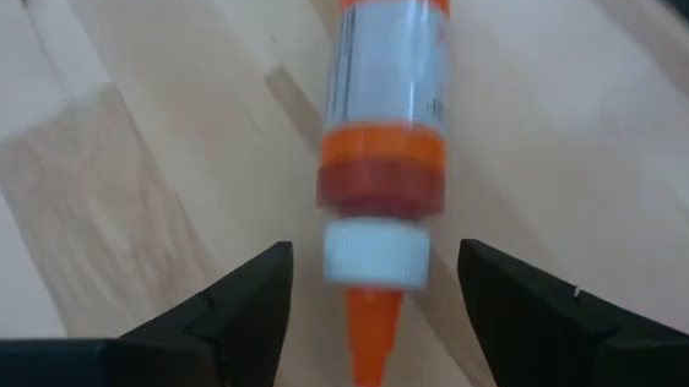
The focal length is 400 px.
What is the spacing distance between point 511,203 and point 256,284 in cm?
8.9

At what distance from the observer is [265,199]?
0.126 metres

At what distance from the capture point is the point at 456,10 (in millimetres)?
146

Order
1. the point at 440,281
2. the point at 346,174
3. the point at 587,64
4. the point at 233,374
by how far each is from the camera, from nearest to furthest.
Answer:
the point at 233,374, the point at 346,174, the point at 440,281, the point at 587,64

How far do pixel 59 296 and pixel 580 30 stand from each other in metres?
0.197

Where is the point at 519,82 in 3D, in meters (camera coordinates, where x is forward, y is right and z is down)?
(0.139, 0.062, -0.039)

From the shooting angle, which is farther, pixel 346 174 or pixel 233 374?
pixel 346 174

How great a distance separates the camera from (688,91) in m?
0.140

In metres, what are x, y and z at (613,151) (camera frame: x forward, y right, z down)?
(0.134, 0.091, -0.014)

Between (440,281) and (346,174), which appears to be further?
(440,281)

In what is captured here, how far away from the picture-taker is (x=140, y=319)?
0.116 meters

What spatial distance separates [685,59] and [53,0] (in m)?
0.232

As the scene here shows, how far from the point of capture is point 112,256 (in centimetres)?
12.1

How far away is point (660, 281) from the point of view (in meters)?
0.123

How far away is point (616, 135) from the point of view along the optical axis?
0.444 feet

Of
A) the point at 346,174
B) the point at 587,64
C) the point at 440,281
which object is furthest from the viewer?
the point at 587,64

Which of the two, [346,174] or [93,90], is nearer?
[346,174]

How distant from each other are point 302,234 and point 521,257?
0.069 meters

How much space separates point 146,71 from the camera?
0.447 ft

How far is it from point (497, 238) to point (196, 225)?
0.094 metres

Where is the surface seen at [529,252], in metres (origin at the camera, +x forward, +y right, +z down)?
(0.124, 0.058, 0.019)

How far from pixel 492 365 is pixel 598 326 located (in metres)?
0.034

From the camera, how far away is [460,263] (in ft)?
0.350
